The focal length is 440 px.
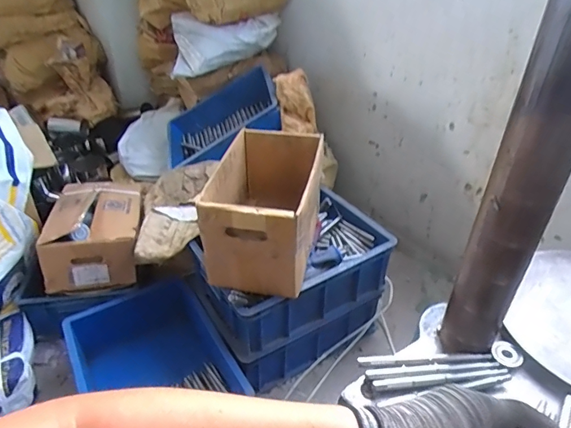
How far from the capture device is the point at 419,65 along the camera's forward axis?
3.913ft

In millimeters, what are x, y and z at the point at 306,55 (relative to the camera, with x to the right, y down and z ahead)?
(70, -544, 1518)

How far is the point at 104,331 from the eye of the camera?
103.5 cm

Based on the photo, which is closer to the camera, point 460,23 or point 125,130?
point 460,23

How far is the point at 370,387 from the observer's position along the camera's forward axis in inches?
20.89

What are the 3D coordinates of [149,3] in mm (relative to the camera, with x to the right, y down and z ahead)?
(-492, -760, 1569)

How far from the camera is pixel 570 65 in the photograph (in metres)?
0.37

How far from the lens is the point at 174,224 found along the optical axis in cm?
103.9

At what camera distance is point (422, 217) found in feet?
4.47

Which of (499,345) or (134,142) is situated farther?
(134,142)

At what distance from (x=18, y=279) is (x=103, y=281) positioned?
0.712ft

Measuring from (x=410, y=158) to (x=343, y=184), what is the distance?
1.022 feet

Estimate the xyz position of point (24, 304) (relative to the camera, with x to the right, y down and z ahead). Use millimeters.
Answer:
(-625, 216, 1023)

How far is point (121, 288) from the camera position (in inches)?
42.33

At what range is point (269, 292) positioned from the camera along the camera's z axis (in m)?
0.87

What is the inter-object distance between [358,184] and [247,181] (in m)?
0.58

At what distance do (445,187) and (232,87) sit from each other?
2.495ft

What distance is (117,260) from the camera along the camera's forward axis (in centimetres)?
102.6

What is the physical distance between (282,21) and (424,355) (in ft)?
4.23

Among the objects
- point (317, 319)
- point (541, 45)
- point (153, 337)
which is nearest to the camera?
point (541, 45)

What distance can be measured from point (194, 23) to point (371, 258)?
101.7cm

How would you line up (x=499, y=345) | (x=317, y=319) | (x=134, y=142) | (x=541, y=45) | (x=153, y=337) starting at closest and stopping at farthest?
(x=541, y=45) < (x=499, y=345) < (x=317, y=319) < (x=153, y=337) < (x=134, y=142)

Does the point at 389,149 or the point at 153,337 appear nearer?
the point at 153,337
